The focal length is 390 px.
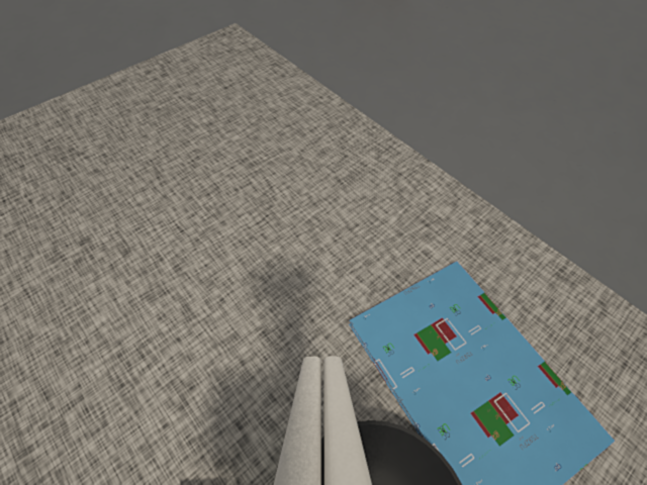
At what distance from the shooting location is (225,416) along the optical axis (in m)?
0.357

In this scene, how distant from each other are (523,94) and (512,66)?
0.233 metres

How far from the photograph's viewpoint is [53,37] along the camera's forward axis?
213.8cm

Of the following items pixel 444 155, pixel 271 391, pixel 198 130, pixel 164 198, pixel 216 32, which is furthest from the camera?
pixel 444 155

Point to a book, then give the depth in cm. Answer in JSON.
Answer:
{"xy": [477, 385], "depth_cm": 36.1}

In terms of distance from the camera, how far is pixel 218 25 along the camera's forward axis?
7.264 feet

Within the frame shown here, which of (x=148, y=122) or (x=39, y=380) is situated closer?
(x=39, y=380)

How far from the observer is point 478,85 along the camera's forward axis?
1925 mm

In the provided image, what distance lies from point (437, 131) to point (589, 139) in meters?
0.667

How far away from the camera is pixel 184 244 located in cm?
45.9

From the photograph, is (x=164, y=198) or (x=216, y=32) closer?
(x=164, y=198)

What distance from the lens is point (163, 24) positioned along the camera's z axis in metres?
2.217

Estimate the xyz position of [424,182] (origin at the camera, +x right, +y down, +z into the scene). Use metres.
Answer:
(0.133, -0.079, 0.514)

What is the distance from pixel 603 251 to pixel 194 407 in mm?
1534

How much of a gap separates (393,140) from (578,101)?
1796mm

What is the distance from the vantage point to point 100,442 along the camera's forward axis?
345 millimetres

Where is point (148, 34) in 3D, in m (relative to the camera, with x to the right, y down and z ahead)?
(-0.972, -1.151, 2.159)

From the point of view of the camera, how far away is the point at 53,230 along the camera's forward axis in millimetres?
469
